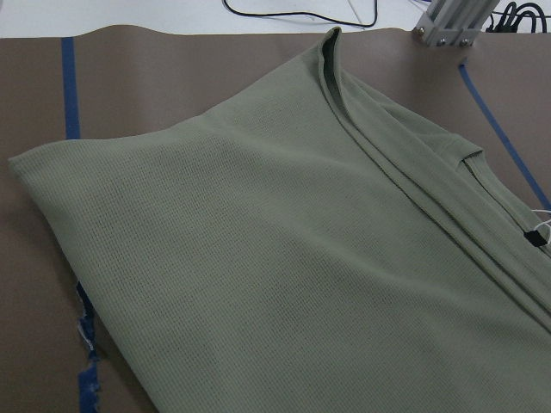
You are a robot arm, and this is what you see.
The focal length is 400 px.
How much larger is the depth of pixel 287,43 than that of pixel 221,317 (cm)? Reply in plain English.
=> Estimated 15.1cm.
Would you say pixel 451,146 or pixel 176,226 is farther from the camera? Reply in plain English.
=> pixel 451,146
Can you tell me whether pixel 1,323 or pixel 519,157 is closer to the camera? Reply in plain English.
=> Pixel 1,323, it seems.
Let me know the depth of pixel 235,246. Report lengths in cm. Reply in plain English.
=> Close to 28.7cm.
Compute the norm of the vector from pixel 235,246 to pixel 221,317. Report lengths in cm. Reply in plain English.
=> My estimate is 5.2cm.
